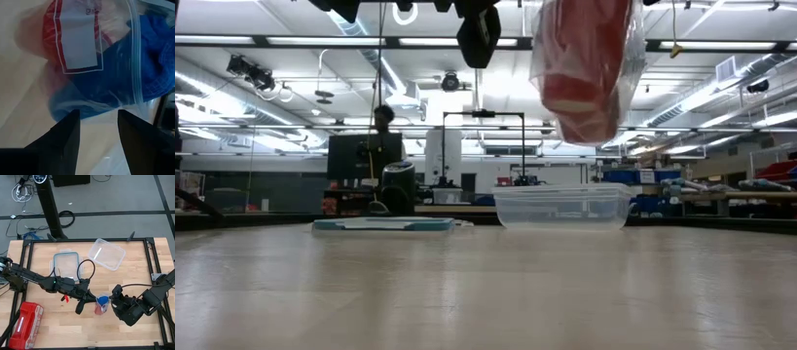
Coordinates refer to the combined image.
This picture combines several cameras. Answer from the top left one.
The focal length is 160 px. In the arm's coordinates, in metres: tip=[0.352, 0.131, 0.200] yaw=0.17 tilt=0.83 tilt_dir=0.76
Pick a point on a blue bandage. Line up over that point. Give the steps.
Blue bandage: pixel (160, 54)
Spot straight below the gripper: (8, 104)
Gap right in the image: about 0.019 m
Gap up in the image: about 0.039 m
Image right, in the arm's axes = (cos(yaw), sin(yaw)) = (cos(0.17), sin(0.17)) = (0.986, 0.169)
Image up, in the arm's axes = (-sin(yaw), cos(yaw)) = (-0.169, 0.986)
Move = gap right * image right + gap up * image up = 0.019 * (0.986, 0.169) + 0.039 * (-0.169, 0.986) = (0.012, 0.042) m
New position = tip + move = (0.352, 0.131) + (0.012, 0.042) = (0.364, 0.173) m
Distance to move = sqrt(0.012^2 + 0.042^2) = 0.044 m
Lined up before moving (within 0.02 m)? 0.044 >= 0.02, so no
